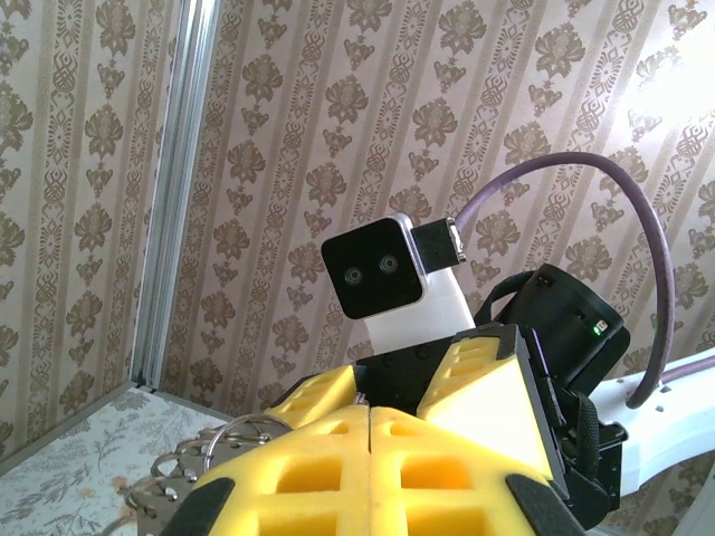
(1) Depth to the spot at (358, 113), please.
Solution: Roughly 67.5cm.
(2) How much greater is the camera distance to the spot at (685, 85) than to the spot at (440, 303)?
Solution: That's about 39.3cm.
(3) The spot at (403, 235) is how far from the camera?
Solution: Approximately 19.3cm.
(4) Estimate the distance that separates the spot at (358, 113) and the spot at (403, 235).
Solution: I get 53.4cm.
